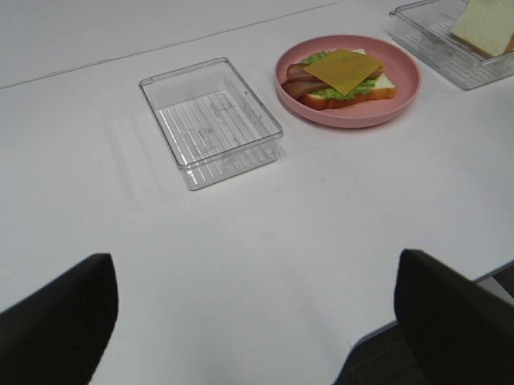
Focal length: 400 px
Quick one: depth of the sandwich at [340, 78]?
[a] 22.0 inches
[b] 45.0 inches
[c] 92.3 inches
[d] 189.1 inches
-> a
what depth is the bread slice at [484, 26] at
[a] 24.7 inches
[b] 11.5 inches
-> a
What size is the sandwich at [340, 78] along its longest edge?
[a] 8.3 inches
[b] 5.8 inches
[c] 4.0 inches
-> b
